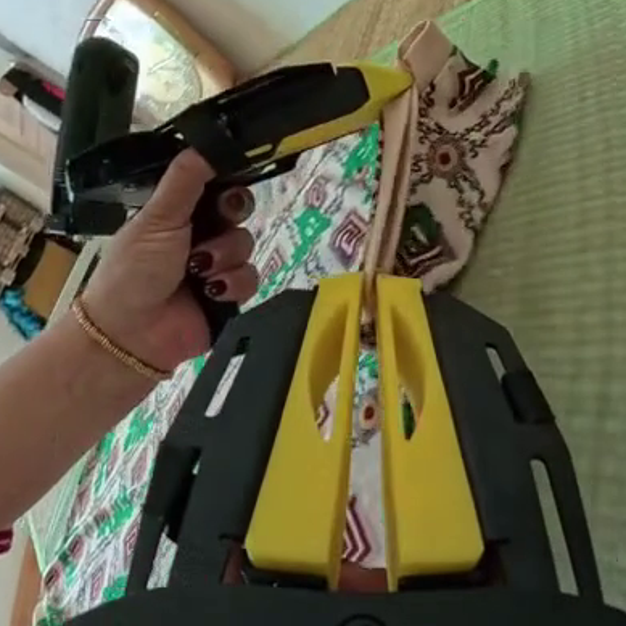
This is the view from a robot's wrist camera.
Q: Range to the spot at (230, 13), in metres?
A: 0.865
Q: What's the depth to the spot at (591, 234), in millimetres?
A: 209
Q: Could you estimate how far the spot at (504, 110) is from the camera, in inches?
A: 10.9
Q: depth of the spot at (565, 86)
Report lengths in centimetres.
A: 26.2
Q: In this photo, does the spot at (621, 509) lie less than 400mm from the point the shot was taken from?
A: Yes.
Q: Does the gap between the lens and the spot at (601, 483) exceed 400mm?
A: No.
